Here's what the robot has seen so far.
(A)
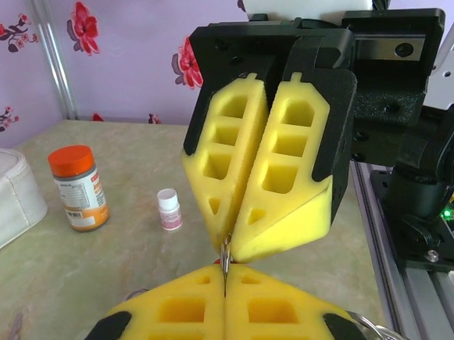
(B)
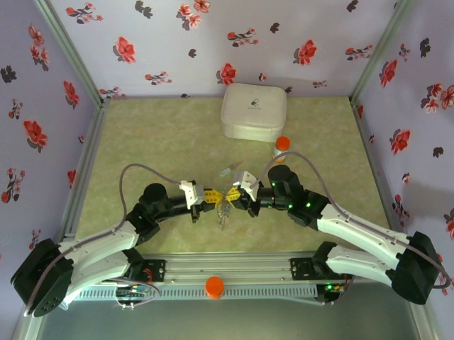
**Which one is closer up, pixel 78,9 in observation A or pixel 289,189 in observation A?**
pixel 289,189 in observation A

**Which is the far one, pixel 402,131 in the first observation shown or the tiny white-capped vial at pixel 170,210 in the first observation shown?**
tiny white-capped vial at pixel 170,210 in the first observation shown

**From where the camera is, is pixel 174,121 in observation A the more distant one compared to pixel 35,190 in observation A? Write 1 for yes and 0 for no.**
1

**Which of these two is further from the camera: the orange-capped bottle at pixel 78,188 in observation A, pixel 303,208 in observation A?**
orange-capped bottle at pixel 78,188 in observation A

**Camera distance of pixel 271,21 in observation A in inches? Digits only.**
5.1

